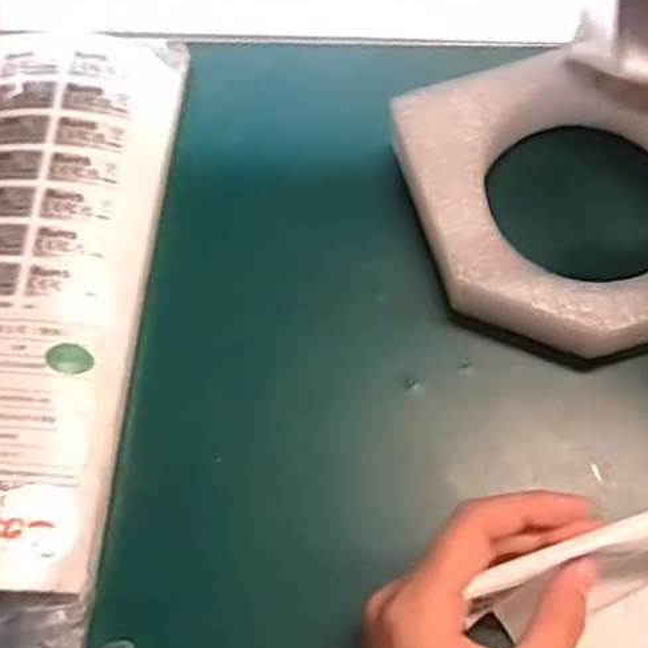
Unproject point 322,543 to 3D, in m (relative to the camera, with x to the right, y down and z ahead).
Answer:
(0.000, 0.127, 0.468)

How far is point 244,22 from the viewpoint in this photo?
0.456 metres

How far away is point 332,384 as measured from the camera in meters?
0.480

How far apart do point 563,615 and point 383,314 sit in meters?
0.237

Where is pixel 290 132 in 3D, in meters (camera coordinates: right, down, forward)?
(-0.016, -0.104, 0.466)

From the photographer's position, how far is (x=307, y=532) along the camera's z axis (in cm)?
46.7

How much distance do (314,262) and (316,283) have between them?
0.48 inches

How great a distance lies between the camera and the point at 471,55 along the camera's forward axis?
447mm

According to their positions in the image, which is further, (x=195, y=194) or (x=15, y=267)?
(x=195, y=194)

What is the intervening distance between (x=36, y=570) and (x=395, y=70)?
1.004 ft

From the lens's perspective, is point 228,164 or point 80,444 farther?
point 228,164

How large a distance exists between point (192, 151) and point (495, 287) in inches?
7.74

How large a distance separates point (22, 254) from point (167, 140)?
9.0 centimetres

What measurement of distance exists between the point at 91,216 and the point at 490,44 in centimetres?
22.4

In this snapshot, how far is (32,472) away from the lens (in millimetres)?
351

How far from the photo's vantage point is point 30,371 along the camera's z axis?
36.4 cm

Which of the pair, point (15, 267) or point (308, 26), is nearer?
point (15, 267)

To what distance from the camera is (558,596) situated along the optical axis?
0.278m

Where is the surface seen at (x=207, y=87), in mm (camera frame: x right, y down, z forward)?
(-59, -123, 455)

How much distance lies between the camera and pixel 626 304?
33.1 centimetres

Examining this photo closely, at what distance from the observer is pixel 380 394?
0.483 meters
